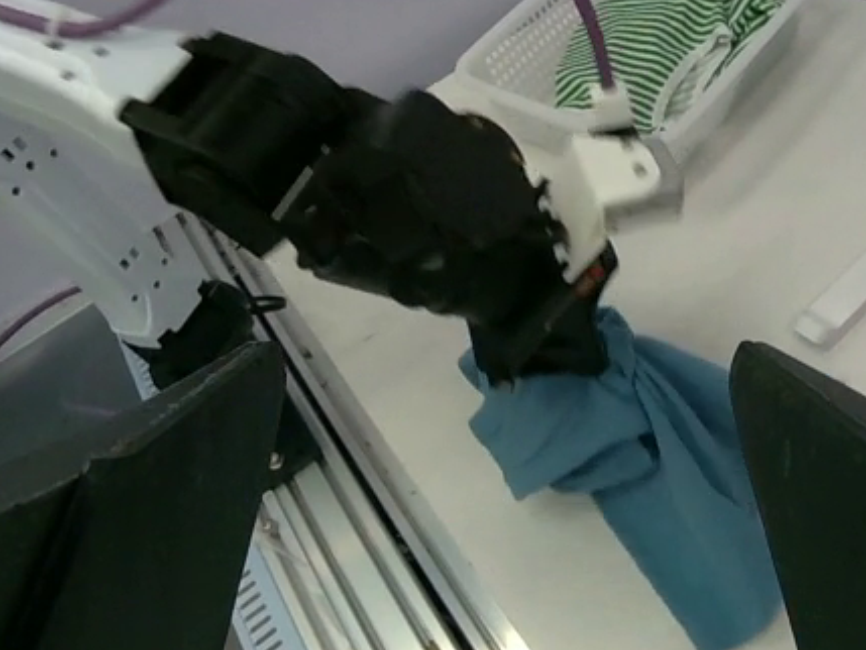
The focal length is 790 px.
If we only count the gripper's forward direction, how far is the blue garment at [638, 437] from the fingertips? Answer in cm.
Still 16.2 cm.
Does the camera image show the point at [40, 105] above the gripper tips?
Yes.
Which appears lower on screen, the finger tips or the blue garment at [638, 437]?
In the image, the blue garment at [638, 437] appears lower than the finger tips.
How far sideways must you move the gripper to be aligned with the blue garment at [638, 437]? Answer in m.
For the blue garment at [638, 437]: 0.084 m to the right.
